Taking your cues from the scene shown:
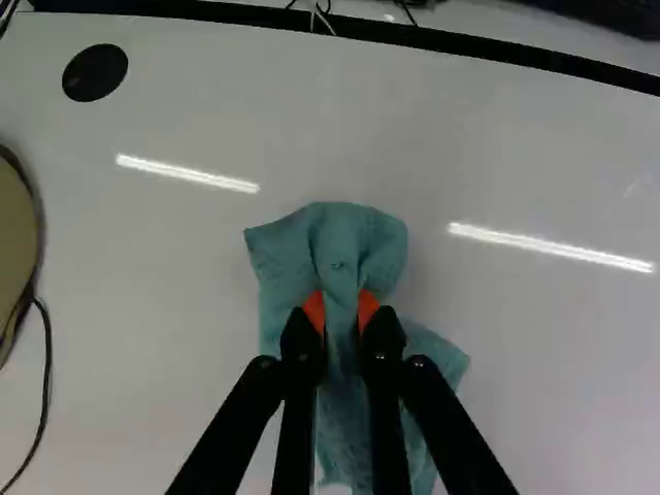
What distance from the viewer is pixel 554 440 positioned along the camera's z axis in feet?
0.743

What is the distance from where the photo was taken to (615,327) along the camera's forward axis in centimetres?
24.5

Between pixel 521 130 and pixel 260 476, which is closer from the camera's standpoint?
pixel 260 476

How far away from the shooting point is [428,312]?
24.8cm

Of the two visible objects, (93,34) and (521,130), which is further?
(93,34)

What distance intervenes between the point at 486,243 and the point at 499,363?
0.395 feet

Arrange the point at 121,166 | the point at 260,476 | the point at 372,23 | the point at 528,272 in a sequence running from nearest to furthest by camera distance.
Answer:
the point at 260,476
the point at 528,272
the point at 121,166
the point at 372,23

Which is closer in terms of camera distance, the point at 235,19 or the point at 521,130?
the point at 521,130

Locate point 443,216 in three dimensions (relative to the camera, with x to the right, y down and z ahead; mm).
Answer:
(113, -44, 266)

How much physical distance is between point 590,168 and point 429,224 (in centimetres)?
20.2

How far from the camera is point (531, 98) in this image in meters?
0.291

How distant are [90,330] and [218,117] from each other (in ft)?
0.883

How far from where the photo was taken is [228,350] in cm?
24.3

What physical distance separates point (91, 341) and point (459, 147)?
0.445 meters

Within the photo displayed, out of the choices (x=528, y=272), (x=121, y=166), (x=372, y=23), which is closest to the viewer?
(x=528, y=272)

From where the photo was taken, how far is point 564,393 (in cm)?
23.4

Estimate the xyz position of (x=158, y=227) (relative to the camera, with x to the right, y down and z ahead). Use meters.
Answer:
(-0.197, -0.031, 0.265)

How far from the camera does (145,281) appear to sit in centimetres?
25.5

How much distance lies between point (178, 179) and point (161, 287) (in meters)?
0.120

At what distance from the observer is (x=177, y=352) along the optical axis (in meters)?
0.243

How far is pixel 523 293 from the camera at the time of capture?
251 millimetres

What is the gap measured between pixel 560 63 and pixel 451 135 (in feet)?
0.611

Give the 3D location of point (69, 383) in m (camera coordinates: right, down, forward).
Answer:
(-0.271, 0.128, 0.237)
